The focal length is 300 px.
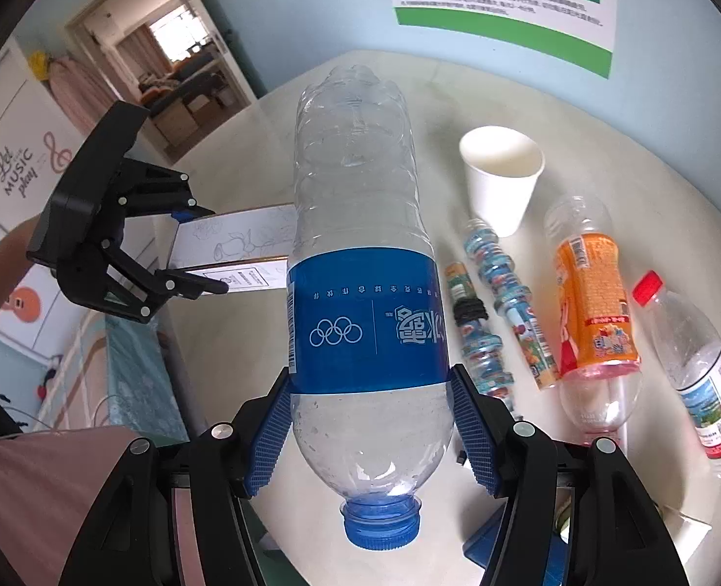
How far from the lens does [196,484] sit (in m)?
0.054

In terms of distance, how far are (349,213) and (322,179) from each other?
25 millimetres

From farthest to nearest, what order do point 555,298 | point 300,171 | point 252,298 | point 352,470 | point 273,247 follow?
point 252,298
point 555,298
point 273,247
point 300,171
point 352,470

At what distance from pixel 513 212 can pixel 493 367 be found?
159 mm

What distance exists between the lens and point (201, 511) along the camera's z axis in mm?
46

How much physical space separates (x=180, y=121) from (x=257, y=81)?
211.1 centimetres

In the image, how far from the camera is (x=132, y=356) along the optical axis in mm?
973

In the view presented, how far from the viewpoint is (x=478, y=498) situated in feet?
0.648

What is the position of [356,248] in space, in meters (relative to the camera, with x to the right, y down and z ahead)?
(-0.002, -0.017, 0.111)

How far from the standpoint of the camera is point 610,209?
0.902ft

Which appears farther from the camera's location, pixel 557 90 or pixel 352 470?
pixel 557 90

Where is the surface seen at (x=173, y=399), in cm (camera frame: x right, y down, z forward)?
(-78.8, 43.4, 103.0)

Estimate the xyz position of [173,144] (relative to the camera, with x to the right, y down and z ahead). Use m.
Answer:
(-2.293, -1.814, 2.834)

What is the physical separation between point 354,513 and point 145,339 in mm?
1433

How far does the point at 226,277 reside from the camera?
0.204 m

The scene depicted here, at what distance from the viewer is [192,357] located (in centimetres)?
34.6

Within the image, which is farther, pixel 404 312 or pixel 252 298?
pixel 252 298

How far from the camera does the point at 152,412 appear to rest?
2.843 feet

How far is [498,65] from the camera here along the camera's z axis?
43.3 centimetres

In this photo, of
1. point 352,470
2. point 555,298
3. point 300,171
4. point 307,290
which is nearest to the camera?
point 352,470

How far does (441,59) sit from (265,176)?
1.622 ft

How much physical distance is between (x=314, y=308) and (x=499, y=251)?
215 mm

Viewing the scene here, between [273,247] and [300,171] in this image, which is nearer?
[300,171]
